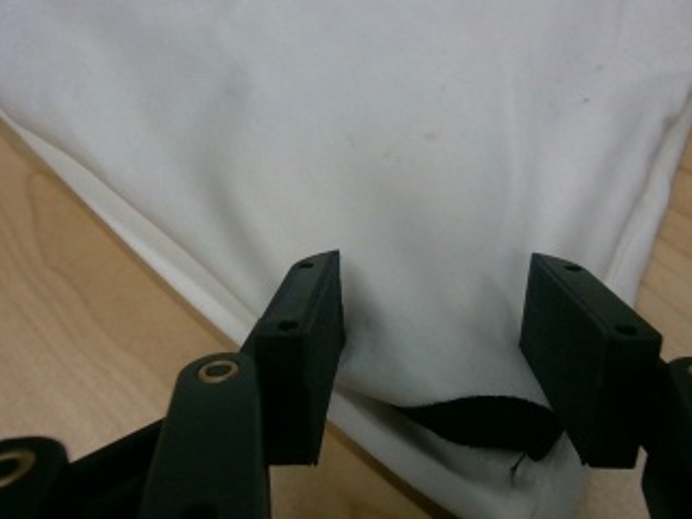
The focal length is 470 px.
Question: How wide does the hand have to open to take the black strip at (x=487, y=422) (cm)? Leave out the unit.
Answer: 1.0

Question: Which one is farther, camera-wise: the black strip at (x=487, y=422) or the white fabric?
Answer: white fabric

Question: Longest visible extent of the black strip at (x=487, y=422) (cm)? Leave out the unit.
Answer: 2.6

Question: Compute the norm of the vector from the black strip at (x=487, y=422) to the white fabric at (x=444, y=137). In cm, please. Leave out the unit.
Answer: 7.9

